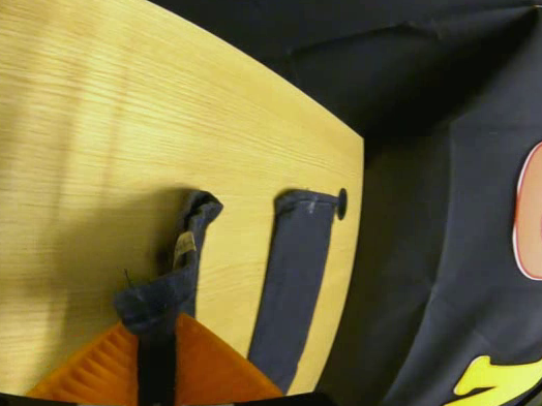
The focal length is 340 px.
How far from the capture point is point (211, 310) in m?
0.28

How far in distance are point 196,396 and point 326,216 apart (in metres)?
0.42

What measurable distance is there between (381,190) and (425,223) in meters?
0.12

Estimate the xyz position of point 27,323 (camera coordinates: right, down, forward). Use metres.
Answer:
(-0.128, 0.082, 0.136)

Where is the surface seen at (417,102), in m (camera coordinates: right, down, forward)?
(0.348, -0.238, 0.671)

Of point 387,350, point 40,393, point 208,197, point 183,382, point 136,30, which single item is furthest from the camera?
point 387,350

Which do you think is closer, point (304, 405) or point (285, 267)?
point (304, 405)

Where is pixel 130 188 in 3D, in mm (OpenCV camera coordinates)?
(-88, -10, 195)

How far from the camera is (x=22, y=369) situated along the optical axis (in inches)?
5.16

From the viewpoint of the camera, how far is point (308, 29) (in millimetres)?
635

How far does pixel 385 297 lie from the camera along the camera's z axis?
67.1 centimetres

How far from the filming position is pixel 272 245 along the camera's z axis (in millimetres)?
364

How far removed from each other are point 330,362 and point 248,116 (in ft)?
2.36

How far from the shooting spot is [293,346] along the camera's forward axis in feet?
1.56

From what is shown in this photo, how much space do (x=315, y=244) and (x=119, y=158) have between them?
34.0cm

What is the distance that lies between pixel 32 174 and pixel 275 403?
0.16 m

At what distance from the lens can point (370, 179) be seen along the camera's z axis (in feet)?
2.25

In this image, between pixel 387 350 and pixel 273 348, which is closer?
pixel 273 348

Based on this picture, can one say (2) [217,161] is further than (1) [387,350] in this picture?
No

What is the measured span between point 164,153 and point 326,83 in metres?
0.63

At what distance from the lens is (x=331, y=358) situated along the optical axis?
742mm

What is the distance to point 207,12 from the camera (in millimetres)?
635

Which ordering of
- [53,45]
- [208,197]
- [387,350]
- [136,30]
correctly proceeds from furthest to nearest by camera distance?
[387,350], [208,197], [136,30], [53,45]
